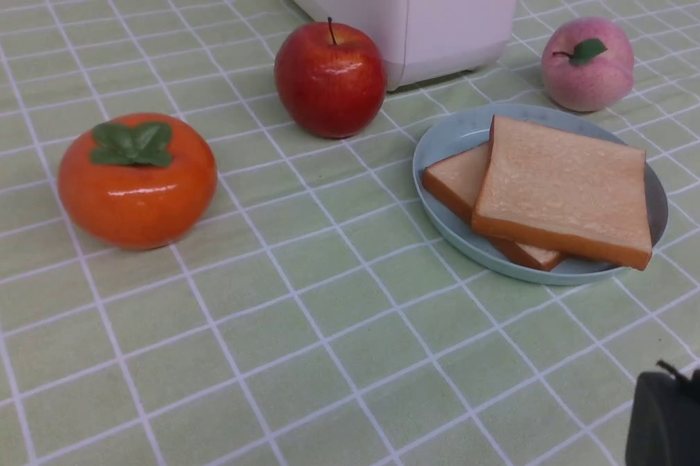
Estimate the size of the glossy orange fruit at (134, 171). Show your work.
True size ≈ 7.9 cm
Endpoints: (114, 118), (163, 245)
Size in the image = √((163 − 114)² + (245 − 118)²) = 136 px
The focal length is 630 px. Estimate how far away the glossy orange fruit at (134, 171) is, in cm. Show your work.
Distance from the camera = focal length × true size / size in the image = 630 × 7.9 / 136 = 36.6 cm
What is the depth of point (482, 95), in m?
0.551
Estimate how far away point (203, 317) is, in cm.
34.6
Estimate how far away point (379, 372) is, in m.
0.338
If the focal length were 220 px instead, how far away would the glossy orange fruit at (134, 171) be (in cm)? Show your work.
Distance from the camera = focal length × true size / size in the image = 220 × 7.9 / 136 = 12.8 cm
